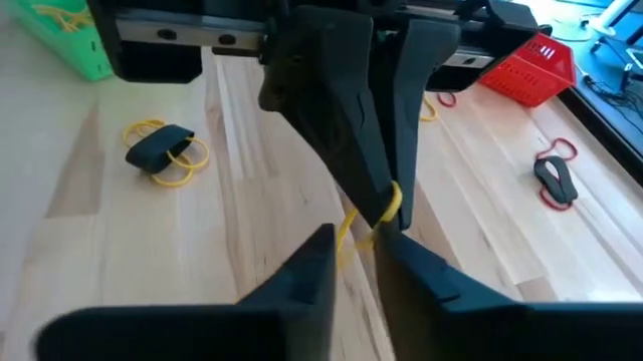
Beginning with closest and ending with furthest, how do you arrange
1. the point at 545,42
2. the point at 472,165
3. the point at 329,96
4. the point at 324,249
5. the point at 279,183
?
the point at 324,249 < the point at 329,96 < the point at 279,183 < the point at 472,165 < the point at 545,42

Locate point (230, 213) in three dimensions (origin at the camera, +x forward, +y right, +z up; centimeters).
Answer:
(25.3, -7.6, -2.5)

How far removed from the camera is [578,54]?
2.945 meters

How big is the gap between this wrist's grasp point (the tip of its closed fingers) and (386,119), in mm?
46

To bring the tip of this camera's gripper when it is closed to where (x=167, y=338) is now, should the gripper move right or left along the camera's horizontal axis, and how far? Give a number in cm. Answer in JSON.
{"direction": "left", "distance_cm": 2.7}

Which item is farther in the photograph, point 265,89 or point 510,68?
point 510,68

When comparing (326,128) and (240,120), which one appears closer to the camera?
(326,128)

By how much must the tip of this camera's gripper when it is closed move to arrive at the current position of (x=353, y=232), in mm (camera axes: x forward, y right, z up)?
(161, 11, -24)

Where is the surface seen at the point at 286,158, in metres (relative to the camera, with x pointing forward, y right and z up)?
(0.298, -0.037, 0.020)

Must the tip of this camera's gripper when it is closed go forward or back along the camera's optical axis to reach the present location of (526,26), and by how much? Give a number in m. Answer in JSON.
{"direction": "forward", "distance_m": 0.033}

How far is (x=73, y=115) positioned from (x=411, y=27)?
0.937ft

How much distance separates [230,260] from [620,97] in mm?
3510

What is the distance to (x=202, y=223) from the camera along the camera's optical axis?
0.797ft

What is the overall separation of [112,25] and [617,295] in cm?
42.1

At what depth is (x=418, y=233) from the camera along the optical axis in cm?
28.6

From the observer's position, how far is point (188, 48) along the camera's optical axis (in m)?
0.137

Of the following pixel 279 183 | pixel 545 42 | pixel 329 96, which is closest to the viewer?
pixel 329 96

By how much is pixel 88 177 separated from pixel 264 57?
19.7 centimetres

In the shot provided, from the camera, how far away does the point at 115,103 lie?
28.6cm

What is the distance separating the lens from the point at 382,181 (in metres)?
0.114

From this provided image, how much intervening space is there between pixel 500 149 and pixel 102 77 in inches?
16.75

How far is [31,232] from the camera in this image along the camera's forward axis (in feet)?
0.689

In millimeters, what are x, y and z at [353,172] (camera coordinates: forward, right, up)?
(120, 9, 3)

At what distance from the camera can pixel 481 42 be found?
0.160 m

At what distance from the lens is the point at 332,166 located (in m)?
0.131

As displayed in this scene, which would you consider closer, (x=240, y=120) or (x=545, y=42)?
(x=240, y=120)

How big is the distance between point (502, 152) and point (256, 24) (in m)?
0.351
